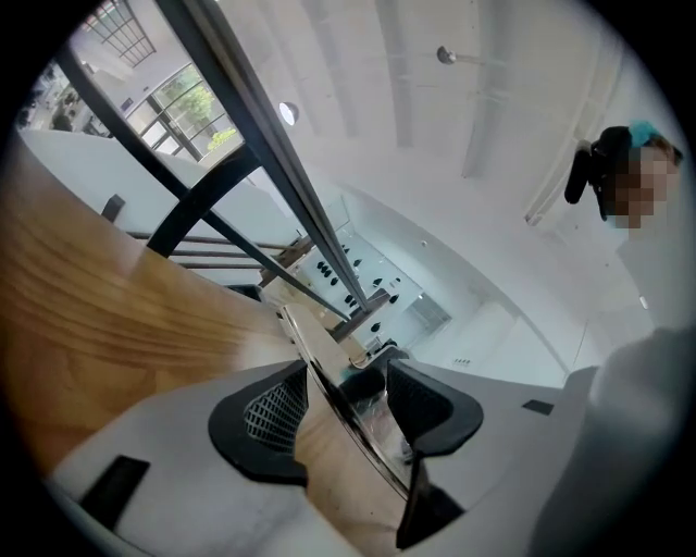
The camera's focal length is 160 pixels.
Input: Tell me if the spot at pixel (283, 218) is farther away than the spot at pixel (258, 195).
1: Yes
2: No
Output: 1: Yes
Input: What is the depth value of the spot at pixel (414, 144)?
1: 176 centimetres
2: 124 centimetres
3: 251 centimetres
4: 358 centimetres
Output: 3: 251 centimetres
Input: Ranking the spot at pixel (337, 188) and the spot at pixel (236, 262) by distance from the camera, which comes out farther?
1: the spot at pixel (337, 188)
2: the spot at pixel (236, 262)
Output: 1: the spot at pixel (337, 188)
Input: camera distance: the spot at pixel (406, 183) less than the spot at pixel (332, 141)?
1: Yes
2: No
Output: 1: Yes
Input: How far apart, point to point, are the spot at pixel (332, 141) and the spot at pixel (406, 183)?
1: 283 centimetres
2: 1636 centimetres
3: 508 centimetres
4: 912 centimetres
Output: 1: 283 centimetres
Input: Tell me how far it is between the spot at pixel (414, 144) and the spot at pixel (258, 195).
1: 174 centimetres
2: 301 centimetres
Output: 2: 301 centimetres
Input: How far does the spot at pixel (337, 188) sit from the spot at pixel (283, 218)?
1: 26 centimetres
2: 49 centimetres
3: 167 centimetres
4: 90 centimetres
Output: 3: 167 centimetres
